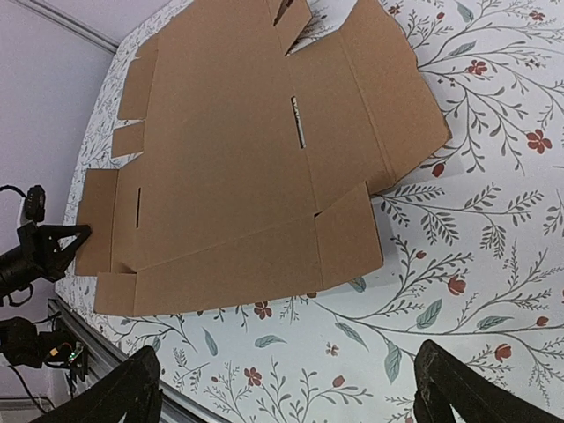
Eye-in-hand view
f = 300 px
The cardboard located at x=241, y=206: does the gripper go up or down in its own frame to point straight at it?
Down
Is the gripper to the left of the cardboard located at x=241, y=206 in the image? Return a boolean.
False
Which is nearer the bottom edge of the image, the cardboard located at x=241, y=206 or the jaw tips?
The jaw tips
